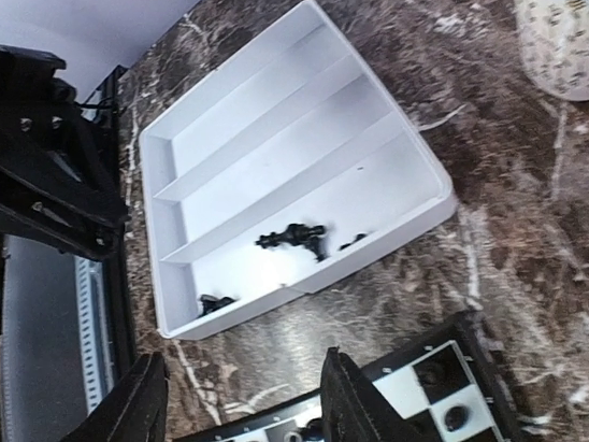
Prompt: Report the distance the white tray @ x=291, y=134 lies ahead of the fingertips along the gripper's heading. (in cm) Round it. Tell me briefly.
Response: Looks like 28cm.

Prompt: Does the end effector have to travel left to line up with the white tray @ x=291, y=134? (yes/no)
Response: No

